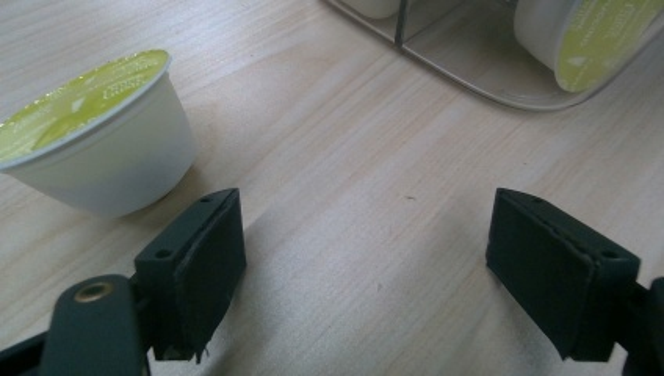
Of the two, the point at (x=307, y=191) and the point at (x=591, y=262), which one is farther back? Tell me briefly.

the point at (x=307, y=191)

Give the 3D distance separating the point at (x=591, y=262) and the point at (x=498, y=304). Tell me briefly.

About 1.7 in.

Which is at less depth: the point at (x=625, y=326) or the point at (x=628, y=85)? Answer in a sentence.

I'd say the point at (x=625, y=326).

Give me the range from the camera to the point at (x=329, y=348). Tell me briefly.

About 3.7 in.

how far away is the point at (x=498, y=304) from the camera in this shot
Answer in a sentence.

It's 3.9 in away.

